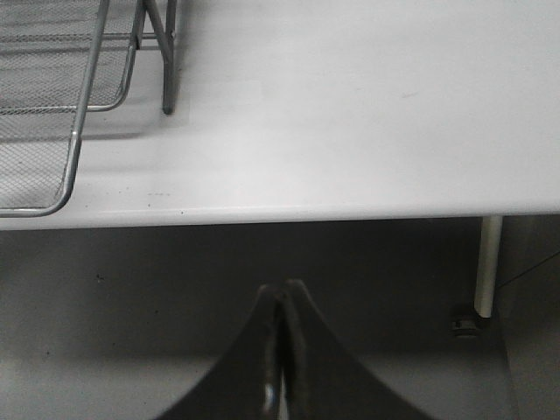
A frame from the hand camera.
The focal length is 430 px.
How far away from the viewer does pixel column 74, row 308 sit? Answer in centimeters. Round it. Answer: 116
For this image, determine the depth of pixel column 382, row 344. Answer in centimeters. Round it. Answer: 107
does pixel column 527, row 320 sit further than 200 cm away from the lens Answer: No
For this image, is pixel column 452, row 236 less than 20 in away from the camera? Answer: No
